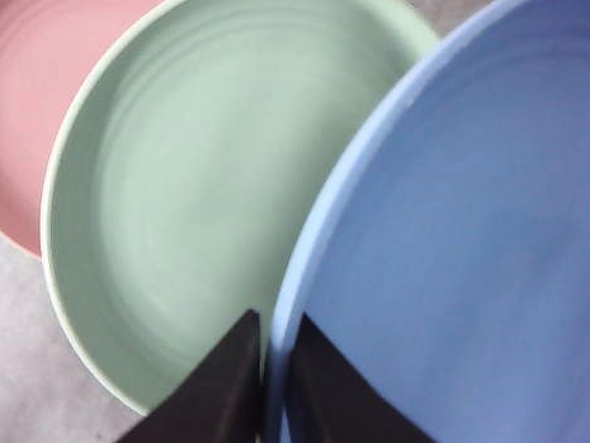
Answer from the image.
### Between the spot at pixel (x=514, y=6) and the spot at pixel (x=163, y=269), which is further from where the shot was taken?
the spot at pixel (x=163, y=269)

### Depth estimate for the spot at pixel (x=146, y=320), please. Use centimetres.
23.4 centimeters

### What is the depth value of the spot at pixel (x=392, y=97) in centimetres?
10.4 centimeters

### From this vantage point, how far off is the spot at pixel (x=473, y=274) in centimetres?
15.2 centimeters

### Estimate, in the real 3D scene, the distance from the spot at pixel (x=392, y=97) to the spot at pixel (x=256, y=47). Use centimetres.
13.8 centimeters

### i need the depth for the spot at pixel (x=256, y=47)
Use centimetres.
22.9 centimeters

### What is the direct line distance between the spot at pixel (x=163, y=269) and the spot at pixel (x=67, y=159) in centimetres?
6.3 centimeters

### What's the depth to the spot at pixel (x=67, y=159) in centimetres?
19.7 centimeters

